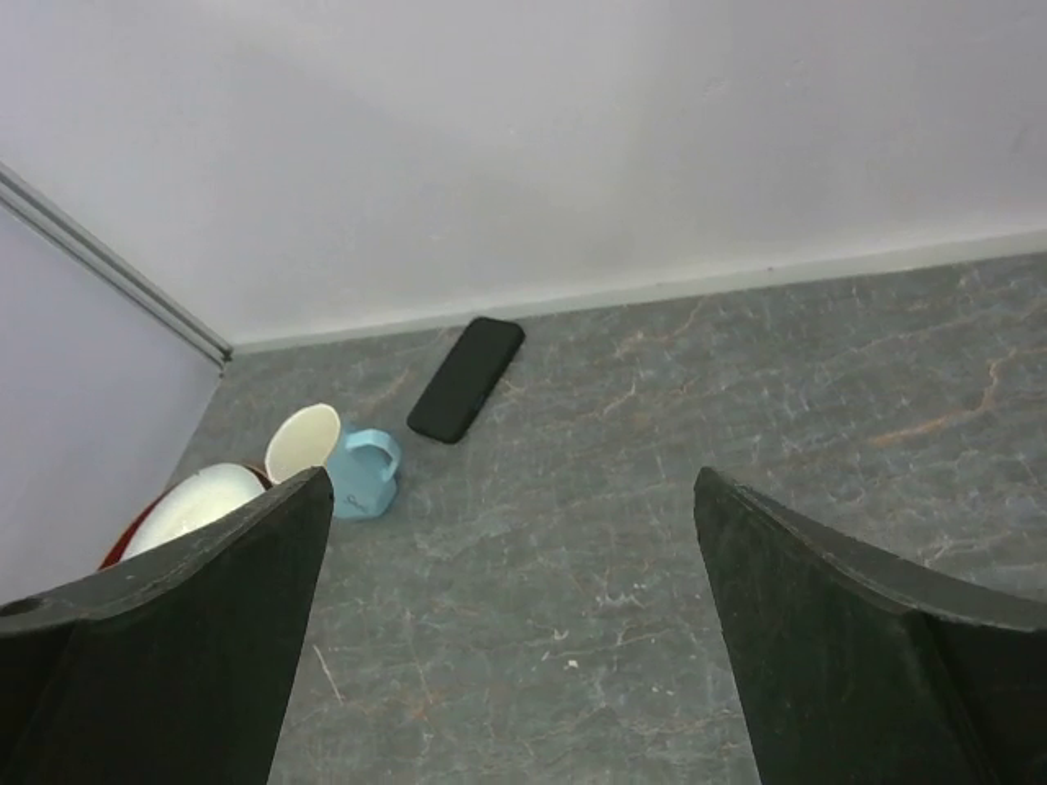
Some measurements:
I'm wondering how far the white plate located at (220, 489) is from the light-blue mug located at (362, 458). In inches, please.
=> 7.9
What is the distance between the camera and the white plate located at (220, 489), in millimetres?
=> 677
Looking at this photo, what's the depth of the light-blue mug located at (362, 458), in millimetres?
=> 589
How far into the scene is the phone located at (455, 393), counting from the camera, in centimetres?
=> 67.4
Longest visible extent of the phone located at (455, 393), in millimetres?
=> 149
